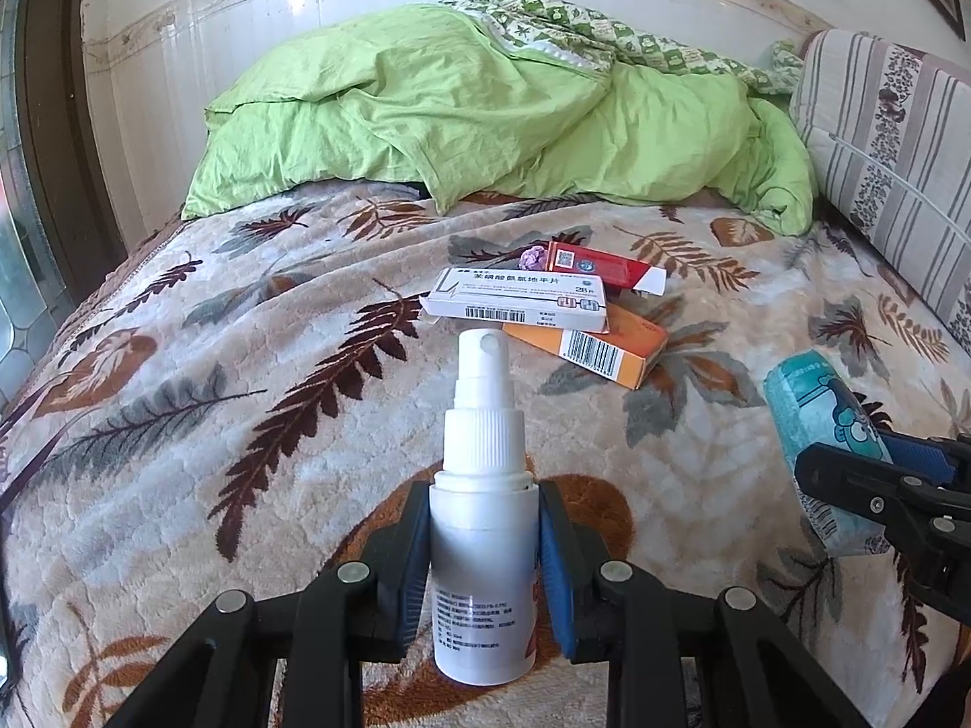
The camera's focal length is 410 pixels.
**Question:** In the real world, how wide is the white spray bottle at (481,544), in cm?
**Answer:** 2.7 cm

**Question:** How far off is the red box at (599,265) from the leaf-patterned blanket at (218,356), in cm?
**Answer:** 27.6 cm

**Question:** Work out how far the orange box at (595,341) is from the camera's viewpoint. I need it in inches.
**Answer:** 9.6 in

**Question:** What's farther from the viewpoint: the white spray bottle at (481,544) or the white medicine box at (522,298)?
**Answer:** the white medicine box

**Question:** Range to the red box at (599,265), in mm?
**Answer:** 274 mm

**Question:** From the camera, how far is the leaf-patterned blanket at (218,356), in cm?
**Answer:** 24.8 cm

